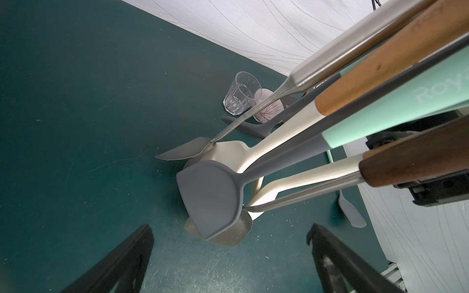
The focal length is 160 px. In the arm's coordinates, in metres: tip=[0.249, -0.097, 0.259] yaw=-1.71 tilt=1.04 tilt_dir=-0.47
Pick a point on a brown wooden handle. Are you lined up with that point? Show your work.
Brown wooden handle: at (412, 46)
Where the gripper would land, going straight down: (162, 234)
Offset right in the image ≈ 0.047 m
Offset up in the image ≈ 0.074 m
Image right, in the arm's axes = (cos(yaw), sin(yaw)) = (cos(-1.71), sin(-1.71)) = (-0.139, -0.990)
Image up, in the arm's axes = (-sin(yaw), cos(yaw)) = (0.990, -0.139)
Move = offset right · image right + offset up · image up = 0.047 · (-0.139, -0.990) + 0.074 · (0.990, -0.139) = (0.067, -0.057) m
Goal = tip + move = (0.249, -0.097) + (0.067, -0.057) = (0.316, -0.154) m
Distance to move = √(0.067² + (-0.057)²) = 0.088 m
Lined up (within 0.02 m)? 0.088 ≥ 0.02, so no
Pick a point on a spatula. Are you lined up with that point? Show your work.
Spatula: at (380, 25)
Where the gripper would land, going straight down: (162, 234)
Offset right in the image ≈ 0.047 m
Offset up in the image ≈ 0.098 m
Image right, in the arm's axes = (cos(yaw), sin(yaw)) = (cos(-1.71), sin(-1.71)) = (-0.139, -0.990)
Image up, in the arm's axes = (-sin(yaw), cos(yaw)) = (0.990, -0.139)
Move = offset right · image right + offset up · image up = 0.047 · (-0.139, -0.990) + 0.098 · (0.990, -0.139) = (0.090, -0.060) m
Goal = tip + move = (0.249, -0.097) + (0.090, -0.060) = (0.339, -0.157) m
Distance to move = √(0.090² + (-0.060)²) = 0.108 m
Lined up (within 0.02 m)? 0.108 ≥ 0.02, so no
